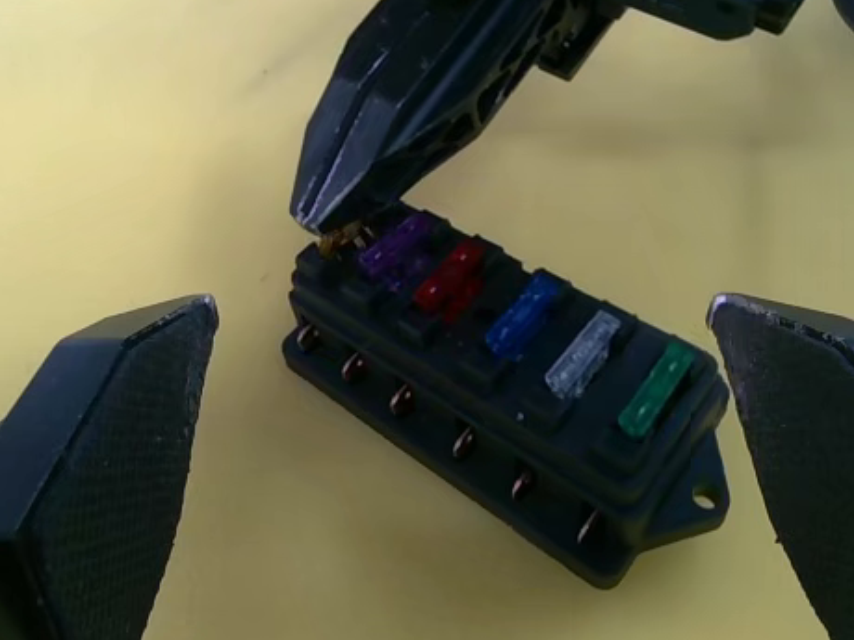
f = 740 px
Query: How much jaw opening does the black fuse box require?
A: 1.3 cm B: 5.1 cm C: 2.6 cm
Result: B
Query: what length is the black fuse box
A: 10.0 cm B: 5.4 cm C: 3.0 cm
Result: A
